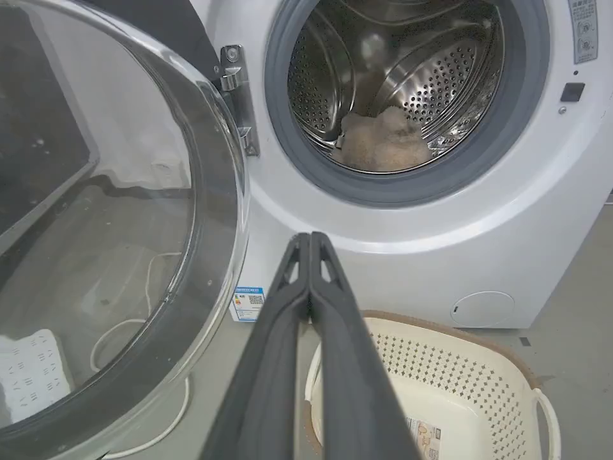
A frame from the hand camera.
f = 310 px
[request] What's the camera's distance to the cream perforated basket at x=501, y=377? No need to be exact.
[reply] 464mm
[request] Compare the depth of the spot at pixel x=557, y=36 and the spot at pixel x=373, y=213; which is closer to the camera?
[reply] the spot at pixel x=557, y=36
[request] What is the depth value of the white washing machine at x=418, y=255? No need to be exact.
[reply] 516mm
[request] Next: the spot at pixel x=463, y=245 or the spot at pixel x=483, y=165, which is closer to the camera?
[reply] the spot at pixel x=483, y=165
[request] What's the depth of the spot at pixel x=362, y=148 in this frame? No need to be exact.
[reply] 658mm
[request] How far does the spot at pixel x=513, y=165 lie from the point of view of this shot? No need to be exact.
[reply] 420mm
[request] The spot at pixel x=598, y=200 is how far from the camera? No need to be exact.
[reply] 417mm
